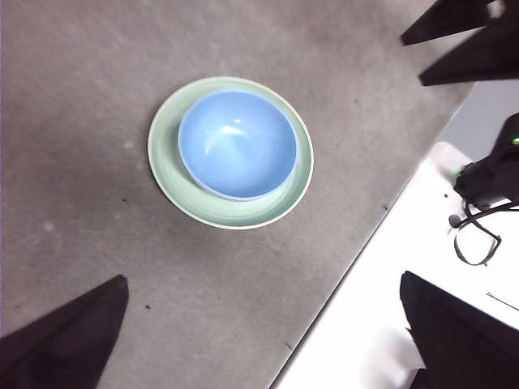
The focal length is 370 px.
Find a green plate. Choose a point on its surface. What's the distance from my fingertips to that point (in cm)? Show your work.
Where the fingertips would meet: pixel (268, 283), depth ≈ 12.3 cm
Green plate: pixel (215, 211), depth ≈ 43.2 cm
Forward = object depth − fingertip depth = 43.2 − 12.3 = 30.9 cm
Right of the fingertips ≈ -6.0 cm
Down from the fingertips ≈ -1.0 cm
Straight-line distance = √(forward² + right² + down²) = √(30.9² + (-6.0)² + (-1.0)²) = 31.5 cm
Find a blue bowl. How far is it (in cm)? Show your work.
Pixel: (237, 139)
Opposite edges: (178, 145), (296, 145)
Size in pixels = 296 − 178 = 118 px
Actual size ≈ 13.7 cm
Depth = focal length × actual size ÷ size in pixels = 370 × 13.7 ÷ 118 = 43.0 cm
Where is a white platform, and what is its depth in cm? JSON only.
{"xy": [359, 346], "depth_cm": 42.6}
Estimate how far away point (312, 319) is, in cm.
42.5
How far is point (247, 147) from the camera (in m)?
0.466
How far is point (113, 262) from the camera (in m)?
0.397
